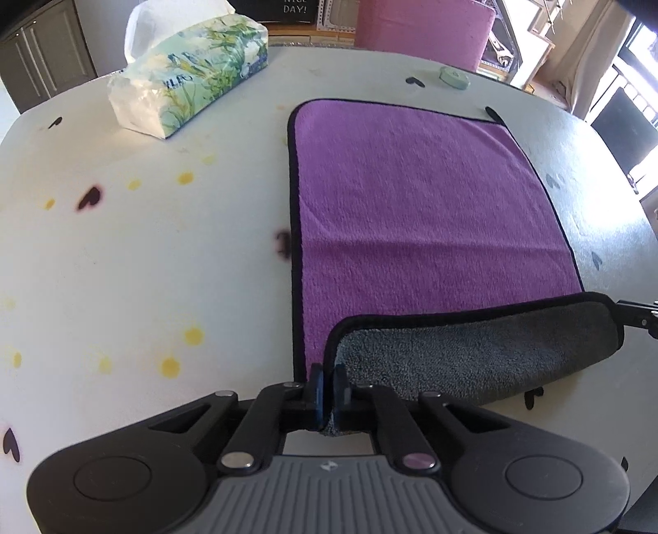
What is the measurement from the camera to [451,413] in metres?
0.080

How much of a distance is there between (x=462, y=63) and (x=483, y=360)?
193.5 cm

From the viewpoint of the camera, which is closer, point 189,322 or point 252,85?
point 189,322

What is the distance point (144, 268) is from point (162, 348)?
0.208ft

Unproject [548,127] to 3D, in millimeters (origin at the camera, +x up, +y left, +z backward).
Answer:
(290, -373, -356)

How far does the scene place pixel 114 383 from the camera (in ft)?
0.547

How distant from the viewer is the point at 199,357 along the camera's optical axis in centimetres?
18.2

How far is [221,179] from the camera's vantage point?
0.230 meters

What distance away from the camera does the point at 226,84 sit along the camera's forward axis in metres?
0.255

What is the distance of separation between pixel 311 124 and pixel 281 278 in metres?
0.162

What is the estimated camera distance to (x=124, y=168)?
0.738 feet

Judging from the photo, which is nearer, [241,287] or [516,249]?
[241,287]

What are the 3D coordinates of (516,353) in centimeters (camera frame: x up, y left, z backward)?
(-3.8, -13.2, -18.4)

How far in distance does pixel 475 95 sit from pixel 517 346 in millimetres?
380

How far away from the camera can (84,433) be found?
0.150 m

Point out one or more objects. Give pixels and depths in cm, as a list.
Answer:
- white table (144, 267): 19.7 cm
- small pale green round lid (455, 78): 32.9 cm
- purple towel (428, 206): 24.1 cm
- tissue pack (193, 70): 20.5 cm

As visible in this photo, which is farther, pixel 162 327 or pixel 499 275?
pixel 499 275

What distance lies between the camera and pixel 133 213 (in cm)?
21.0
